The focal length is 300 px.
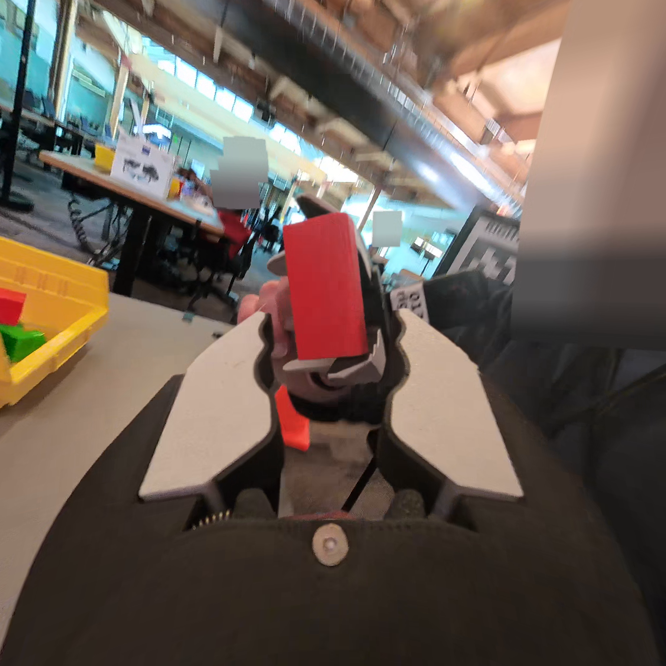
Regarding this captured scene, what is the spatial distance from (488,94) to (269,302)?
507.7 centimetres

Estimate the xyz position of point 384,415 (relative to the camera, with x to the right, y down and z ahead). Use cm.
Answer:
(1.3, 2.2, 7.6)

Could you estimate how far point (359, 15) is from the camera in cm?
305.7

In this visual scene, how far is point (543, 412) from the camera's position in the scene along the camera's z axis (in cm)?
30.1

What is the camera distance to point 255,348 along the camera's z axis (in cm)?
10.1

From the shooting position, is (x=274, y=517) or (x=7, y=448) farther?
(x=7, y=448)

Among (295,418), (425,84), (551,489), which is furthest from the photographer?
(425,84)

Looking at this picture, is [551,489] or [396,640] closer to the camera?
[396,640]

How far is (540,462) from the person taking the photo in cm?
6.5

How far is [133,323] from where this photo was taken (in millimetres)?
534

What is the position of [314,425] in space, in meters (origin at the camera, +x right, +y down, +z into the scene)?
(-0.113, 0.588, 1.854)

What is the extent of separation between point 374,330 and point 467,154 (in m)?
4.882

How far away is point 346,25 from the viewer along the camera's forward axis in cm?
329.0

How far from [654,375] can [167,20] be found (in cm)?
761.0

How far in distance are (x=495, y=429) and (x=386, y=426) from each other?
0.026 metres

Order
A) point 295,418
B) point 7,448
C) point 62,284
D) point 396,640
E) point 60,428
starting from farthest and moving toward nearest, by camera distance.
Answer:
point 295,418 → point 62,284 → point 60,428 → point 7,448 → point 396,640

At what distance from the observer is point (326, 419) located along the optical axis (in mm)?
293

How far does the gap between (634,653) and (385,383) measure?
0.257m

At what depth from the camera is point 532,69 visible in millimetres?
3164

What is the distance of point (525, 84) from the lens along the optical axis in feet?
11.184

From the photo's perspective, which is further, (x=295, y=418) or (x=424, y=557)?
(x=295, y=418)

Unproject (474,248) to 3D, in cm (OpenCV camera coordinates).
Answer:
(37.9, -22.0, 80.5)

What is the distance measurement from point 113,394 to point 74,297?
167mm
